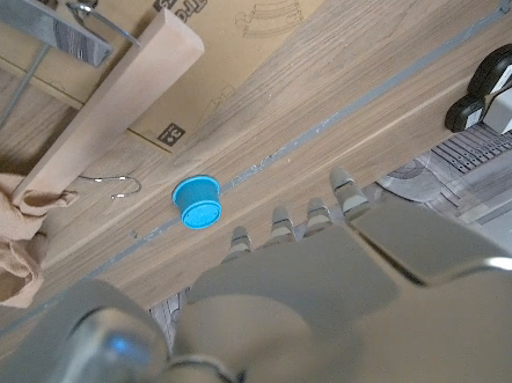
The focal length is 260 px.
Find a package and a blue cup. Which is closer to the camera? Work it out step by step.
Package: at (243, 6), depth ≈ 17.7 cm
Blue cup: at (197, 191), depth ≈ 37.4 cm
Comparison: 17.7 < 37.4
Answer: package
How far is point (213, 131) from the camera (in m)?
0.333
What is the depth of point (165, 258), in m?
0.531
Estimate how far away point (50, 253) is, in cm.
40.1
